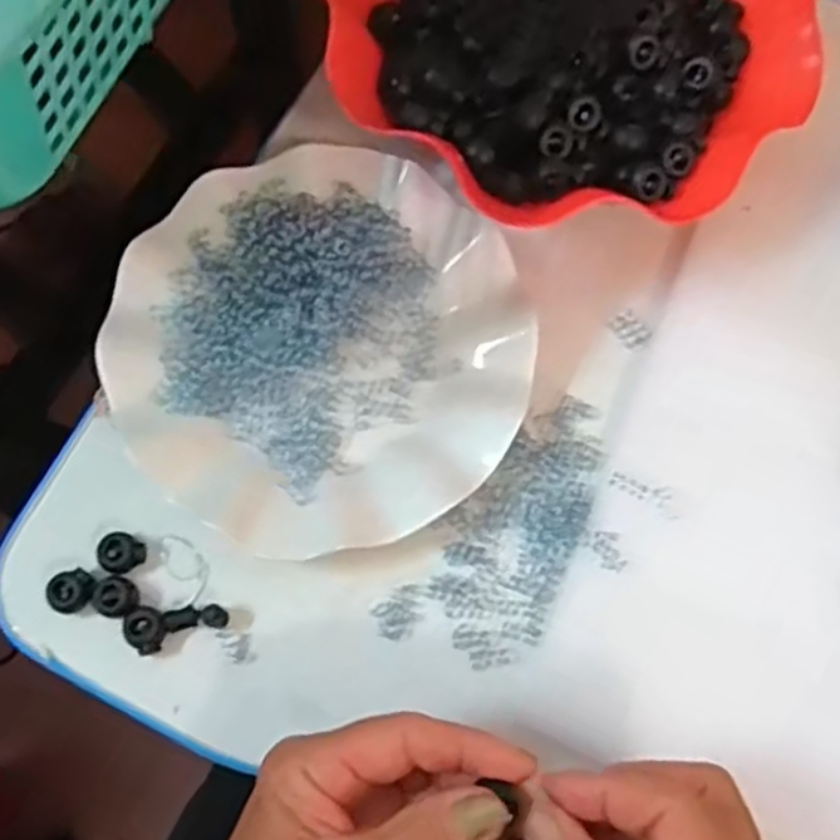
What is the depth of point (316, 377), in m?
0.38
